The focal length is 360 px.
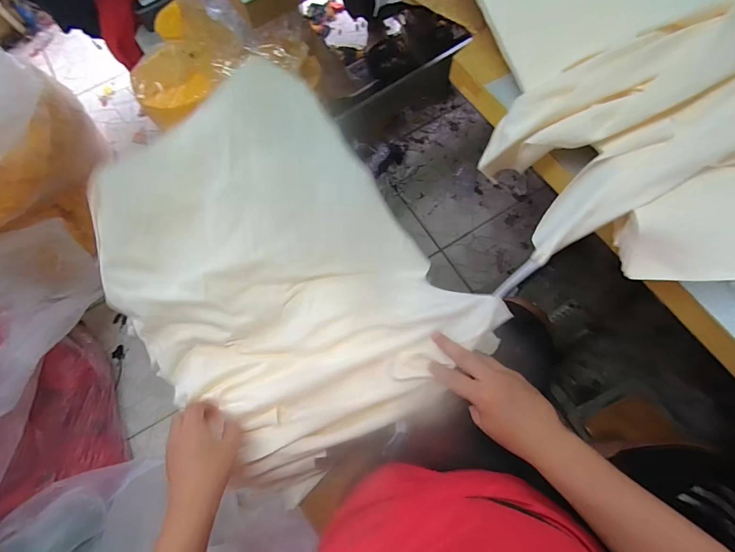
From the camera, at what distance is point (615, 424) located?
2.939 ft

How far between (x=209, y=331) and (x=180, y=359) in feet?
0.234

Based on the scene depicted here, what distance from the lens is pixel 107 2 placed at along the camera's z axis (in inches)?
35.48

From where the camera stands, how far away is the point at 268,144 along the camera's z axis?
0.543m

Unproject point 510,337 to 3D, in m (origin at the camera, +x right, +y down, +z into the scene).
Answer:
(0.227, 0.098, 0.575)

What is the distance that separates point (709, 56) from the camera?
1.028ft

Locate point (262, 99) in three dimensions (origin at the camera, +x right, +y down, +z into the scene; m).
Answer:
(-0.155, -0.260, 0.533)

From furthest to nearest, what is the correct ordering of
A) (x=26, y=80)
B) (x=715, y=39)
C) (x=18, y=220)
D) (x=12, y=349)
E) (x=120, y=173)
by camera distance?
(x=18, y=220)
(x=12, y=349)
(x=26, y=80)
(x=120, y=173)
(x=715, y=39)

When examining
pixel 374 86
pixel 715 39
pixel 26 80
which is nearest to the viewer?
pixel 715 39

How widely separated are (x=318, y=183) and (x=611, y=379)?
2.910 ft

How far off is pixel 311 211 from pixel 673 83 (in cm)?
42.8

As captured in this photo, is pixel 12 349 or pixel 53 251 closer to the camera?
pixel 12 349

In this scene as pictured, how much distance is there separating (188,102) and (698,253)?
67.2cm

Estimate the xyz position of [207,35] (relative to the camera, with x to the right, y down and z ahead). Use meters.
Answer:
(-0.251, -0.378, 0.568)

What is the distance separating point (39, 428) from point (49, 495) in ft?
0.484

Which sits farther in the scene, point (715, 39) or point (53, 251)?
point (53, 251)

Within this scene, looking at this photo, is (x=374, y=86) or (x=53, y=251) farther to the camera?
(x=374, y=86)

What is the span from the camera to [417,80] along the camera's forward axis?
4.214 ft

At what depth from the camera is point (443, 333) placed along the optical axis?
0.454m

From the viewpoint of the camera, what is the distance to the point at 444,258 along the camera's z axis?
3.692 feet

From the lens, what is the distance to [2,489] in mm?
775

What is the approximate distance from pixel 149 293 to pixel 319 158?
0.325 meters

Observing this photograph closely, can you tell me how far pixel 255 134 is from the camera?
0.542 m
